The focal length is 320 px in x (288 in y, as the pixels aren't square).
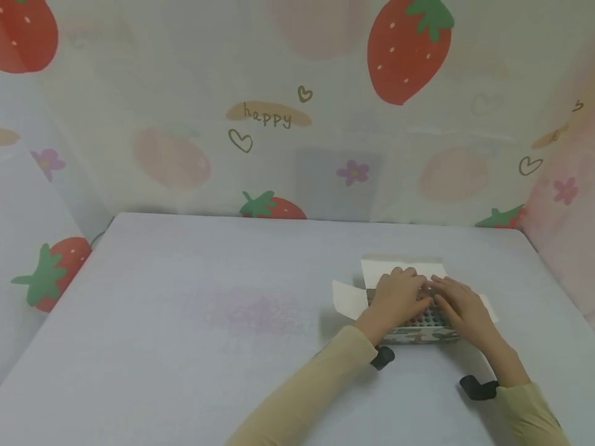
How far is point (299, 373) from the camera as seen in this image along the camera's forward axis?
0.390 m

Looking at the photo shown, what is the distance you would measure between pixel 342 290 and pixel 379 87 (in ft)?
1.277

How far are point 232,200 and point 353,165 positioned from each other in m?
0.300

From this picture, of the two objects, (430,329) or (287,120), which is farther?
(287,120)

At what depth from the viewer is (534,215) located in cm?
75.2

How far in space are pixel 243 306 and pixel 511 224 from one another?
0.693 metres

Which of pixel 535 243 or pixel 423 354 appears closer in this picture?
pixel 423 354

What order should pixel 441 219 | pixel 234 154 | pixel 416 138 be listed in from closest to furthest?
1. pixel 416 138
2. pixel 234 154
3. pixel 441 219

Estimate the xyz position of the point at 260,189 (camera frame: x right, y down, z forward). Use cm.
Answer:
(-8.1, -8.5, 73.3)

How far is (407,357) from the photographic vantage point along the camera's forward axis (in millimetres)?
520

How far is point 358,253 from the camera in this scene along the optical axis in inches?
29.02

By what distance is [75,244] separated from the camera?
2.258 ft

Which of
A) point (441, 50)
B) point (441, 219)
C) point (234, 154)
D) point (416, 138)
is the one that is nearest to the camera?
point (441, 50)

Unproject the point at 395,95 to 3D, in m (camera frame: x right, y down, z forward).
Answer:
(0.171, -0.250, 0.542)

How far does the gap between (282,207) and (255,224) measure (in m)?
0.096

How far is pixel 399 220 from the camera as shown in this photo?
78.2 centimetres

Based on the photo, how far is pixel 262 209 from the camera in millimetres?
782

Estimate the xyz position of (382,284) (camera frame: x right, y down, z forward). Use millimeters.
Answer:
(140, 112, 512)

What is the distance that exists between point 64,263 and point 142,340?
243 millimetres

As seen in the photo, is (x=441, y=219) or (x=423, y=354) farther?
(x=441, y=219)

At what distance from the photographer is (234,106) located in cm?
59.2

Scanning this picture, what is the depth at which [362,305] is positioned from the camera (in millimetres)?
516

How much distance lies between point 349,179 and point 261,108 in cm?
24.0
